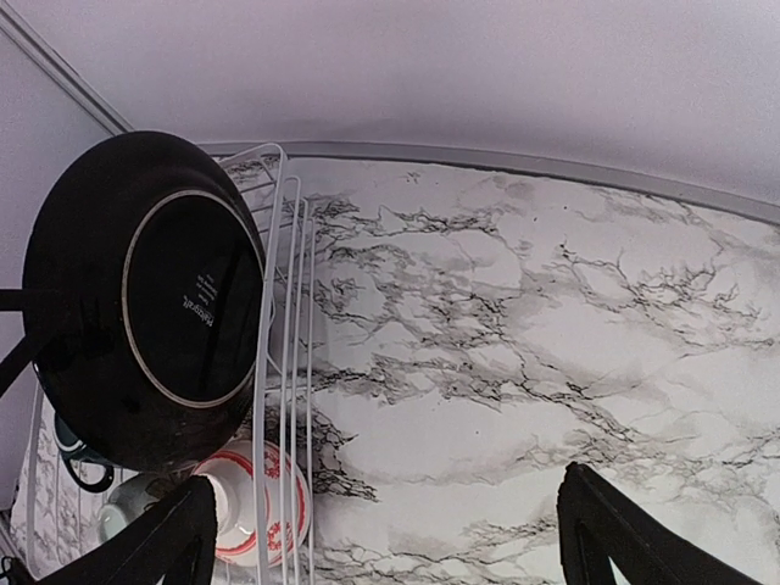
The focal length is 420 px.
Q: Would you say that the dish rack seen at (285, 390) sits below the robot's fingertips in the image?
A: no
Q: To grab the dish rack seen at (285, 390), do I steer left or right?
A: left
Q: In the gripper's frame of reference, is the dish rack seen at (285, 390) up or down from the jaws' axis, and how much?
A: down by 0.153 meters
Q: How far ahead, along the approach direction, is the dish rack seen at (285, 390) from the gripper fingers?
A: 0.221 meters
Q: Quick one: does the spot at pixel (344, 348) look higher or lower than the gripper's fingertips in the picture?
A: higher
